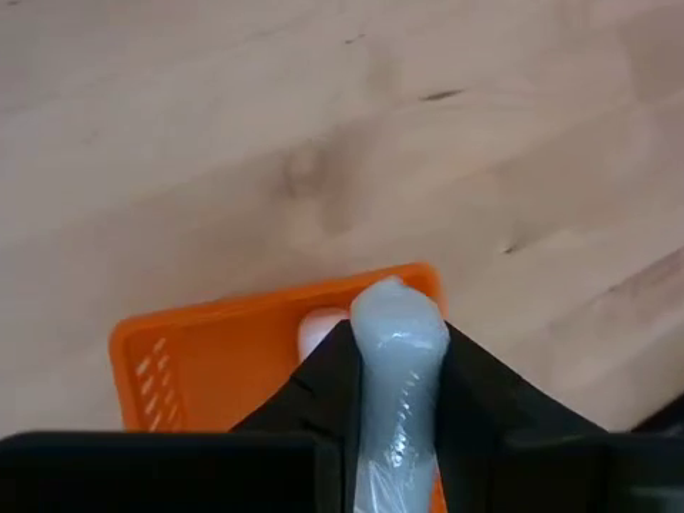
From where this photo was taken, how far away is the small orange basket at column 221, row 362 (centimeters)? roughly 21.4 cm
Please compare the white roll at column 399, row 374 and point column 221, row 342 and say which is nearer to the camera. the white roll at column 399, row 374
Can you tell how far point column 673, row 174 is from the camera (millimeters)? roughly 302 mm
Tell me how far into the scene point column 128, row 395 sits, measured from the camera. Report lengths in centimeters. roughly 13.9 cm
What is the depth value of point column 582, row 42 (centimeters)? roughly 26.4 cm
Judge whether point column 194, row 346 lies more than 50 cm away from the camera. no
